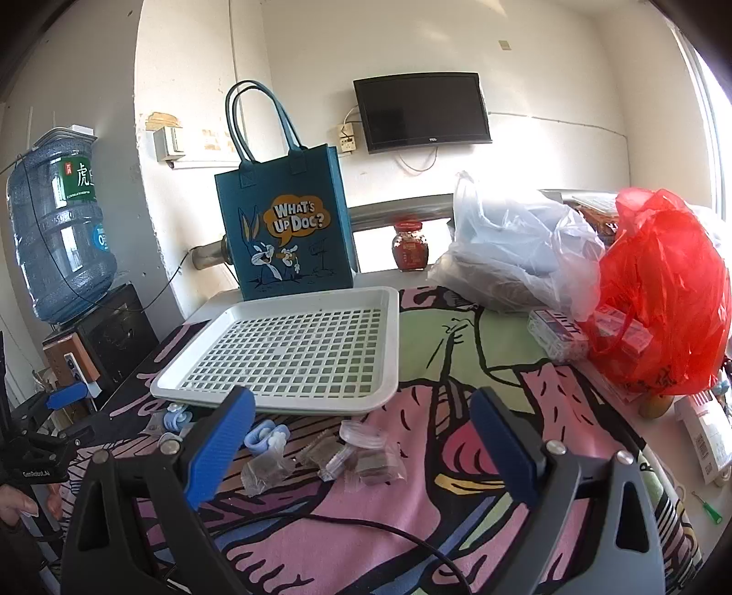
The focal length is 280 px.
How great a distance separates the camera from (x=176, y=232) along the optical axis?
576 millimetres

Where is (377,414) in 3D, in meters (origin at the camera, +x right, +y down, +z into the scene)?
(0.014, 0.101, 0.256)

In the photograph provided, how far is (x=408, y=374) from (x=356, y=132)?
1538 mm

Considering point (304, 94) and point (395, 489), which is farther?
point (304, 94)

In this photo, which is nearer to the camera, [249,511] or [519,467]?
[519,467]

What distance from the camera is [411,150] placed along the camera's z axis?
142.8 centimetres

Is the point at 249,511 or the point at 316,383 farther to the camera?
the point at 316,383

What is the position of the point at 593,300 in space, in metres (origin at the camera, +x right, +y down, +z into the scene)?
(0.254, -0.010, 0.233)

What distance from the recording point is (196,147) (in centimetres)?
63.2

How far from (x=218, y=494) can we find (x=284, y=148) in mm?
1721

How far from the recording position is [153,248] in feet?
1.680

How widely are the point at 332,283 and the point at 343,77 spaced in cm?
145.3

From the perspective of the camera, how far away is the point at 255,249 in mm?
557

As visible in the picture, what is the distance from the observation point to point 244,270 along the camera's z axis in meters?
0.571

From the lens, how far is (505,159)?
139.7 cm

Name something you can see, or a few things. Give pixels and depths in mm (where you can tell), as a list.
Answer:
- red-lidded jar (410, 247): 570 mm
- small clear container (362, 435)
- wall-mounted screen (421, 112): 1256 mm
- water jug (60, 229)

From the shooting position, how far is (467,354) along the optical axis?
308mm

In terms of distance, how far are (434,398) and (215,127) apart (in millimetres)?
1030
